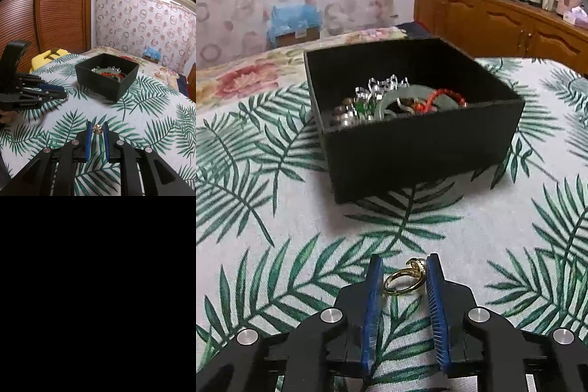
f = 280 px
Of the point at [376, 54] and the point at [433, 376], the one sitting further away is the point at [376, 54].
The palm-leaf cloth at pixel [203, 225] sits 157 mm from the camera.
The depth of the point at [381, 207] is 171 mm.
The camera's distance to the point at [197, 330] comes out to 112 mm.
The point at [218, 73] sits 973 mm from the camera.
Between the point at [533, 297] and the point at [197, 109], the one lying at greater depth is the point at [197, 109].
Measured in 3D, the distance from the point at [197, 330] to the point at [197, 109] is 975 mm.
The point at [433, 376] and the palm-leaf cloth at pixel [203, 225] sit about 168 mm from each other.
